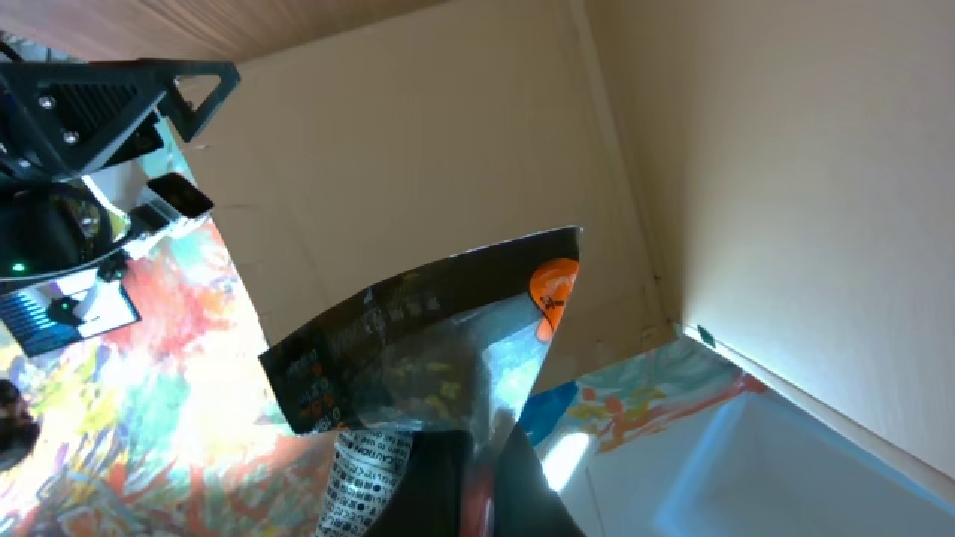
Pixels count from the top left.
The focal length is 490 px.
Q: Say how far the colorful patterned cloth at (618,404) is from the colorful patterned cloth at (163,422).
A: 237.3 centimetres
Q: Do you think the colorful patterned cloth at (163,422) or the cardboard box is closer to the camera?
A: the cardboard box
